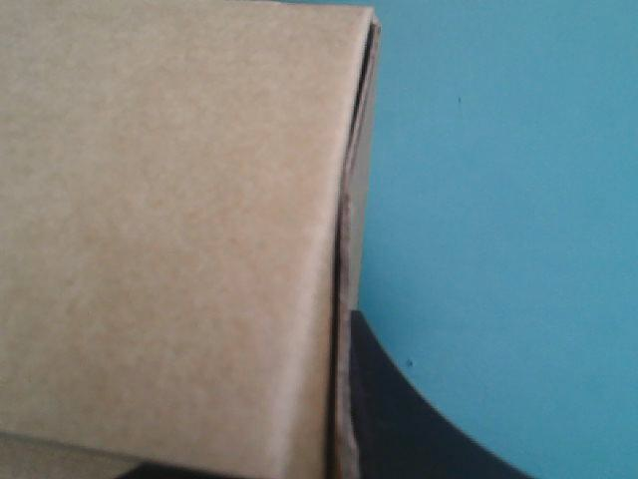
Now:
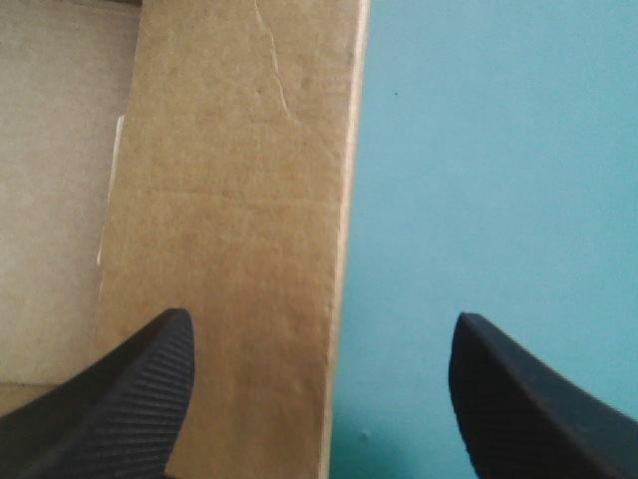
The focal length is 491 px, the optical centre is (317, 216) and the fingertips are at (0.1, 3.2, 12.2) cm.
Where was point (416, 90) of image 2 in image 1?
[477, 96]
